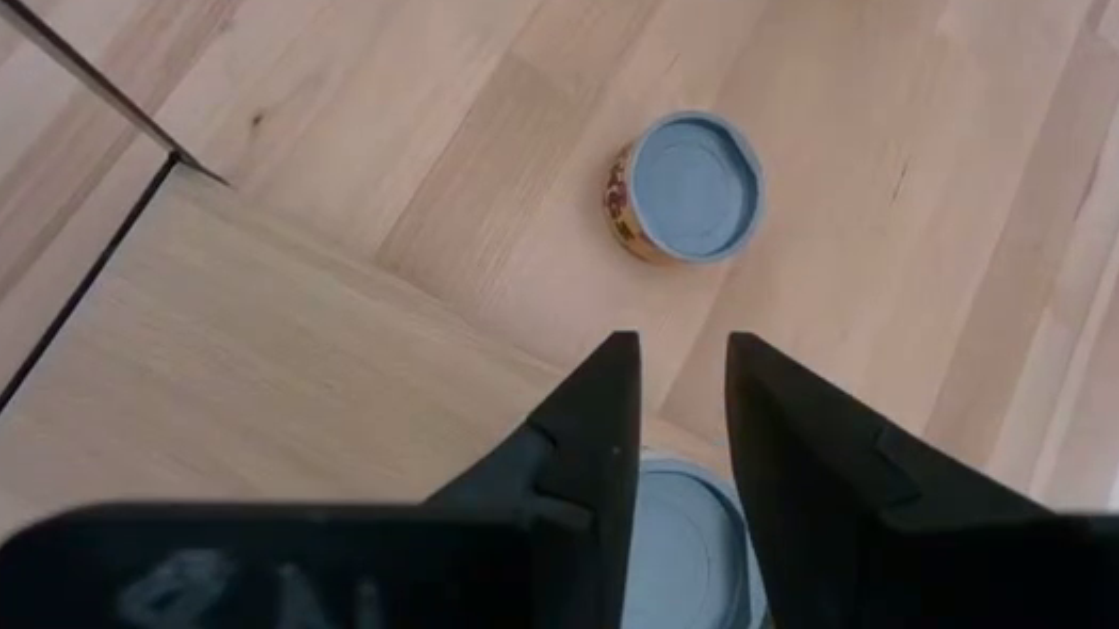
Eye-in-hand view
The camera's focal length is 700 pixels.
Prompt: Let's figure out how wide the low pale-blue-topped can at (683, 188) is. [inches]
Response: 2.7

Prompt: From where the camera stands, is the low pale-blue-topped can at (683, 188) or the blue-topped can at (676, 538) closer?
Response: blue-topped can

